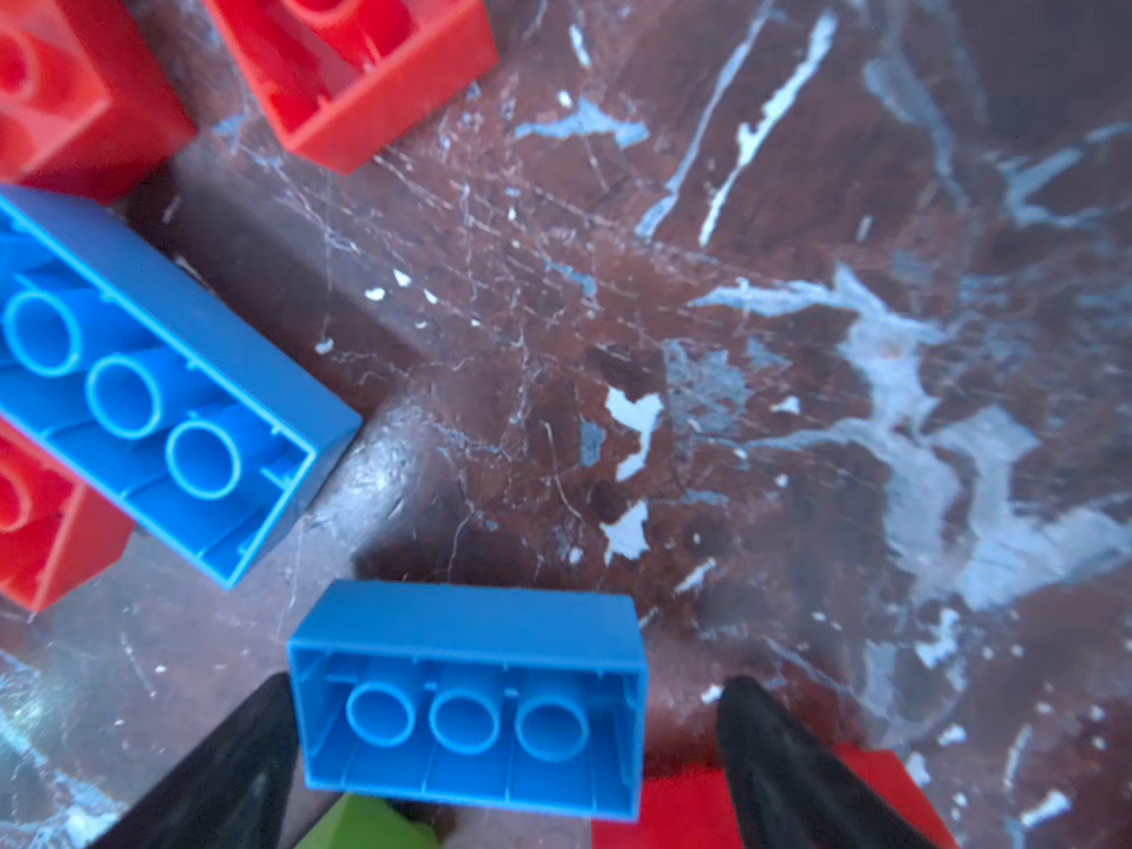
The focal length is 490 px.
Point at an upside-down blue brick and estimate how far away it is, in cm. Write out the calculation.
Pixel: (472, 763)
Opposite edges: (292, 688), (646, 710)
Apparent size = √((646 − 292)² + (710 − 688)²) = 355 px
Actual size ≈ 6.4 cm
Depth = focal length × actual size ÷ apparent size = 490 × 6.4 ÷ 355 = 8.8 cm
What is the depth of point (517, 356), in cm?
9.5
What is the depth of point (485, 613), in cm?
9.5
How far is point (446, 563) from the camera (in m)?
0.11
